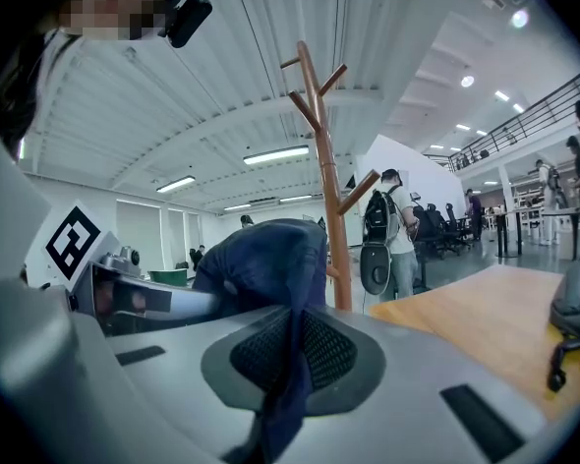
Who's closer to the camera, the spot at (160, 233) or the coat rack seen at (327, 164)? The coat rack seen at (327, 164)
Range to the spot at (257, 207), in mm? About 5961 mm
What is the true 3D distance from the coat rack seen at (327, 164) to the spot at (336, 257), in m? About 0.172 m
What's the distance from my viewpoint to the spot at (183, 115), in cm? About 155.5 cm
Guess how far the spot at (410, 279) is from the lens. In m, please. About 1.116 m
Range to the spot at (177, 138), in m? About 1.908 m
